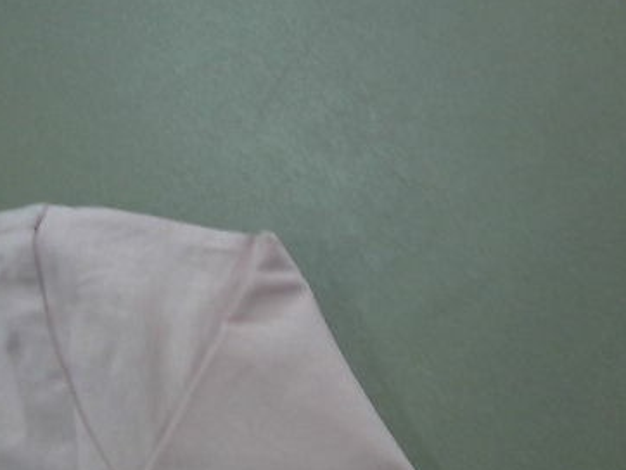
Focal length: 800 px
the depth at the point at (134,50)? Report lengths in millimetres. 304
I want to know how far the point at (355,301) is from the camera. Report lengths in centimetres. 25.3
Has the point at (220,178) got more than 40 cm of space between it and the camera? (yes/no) No
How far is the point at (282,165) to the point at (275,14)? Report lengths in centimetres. 6.4
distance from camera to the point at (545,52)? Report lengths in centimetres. 28.3
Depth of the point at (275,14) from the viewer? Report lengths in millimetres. 303
